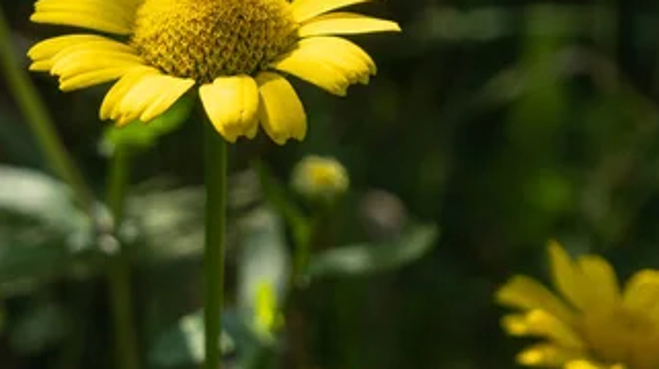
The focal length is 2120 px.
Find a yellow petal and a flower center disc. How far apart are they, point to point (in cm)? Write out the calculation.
Yellow petal: pixel (345, 25), depth ≈ 23.2 cm
Flower center disc: pixel (212, 25), depth ≈ 23.0 cm
Gap across the image ≈ 1.4 cm
Depth gap = 23.2 - 23.0 = 0.2 cm
Straight-line distance = sqrt(gap across the image^2 + depth gap^2) = sqrt(1.4^2 + 0.2^2) = 1.4 cm
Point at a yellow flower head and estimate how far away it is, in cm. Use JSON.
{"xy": [214, 33], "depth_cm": 23.0}
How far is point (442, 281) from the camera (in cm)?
37.8
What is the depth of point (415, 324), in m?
0.383
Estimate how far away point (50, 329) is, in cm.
36.3
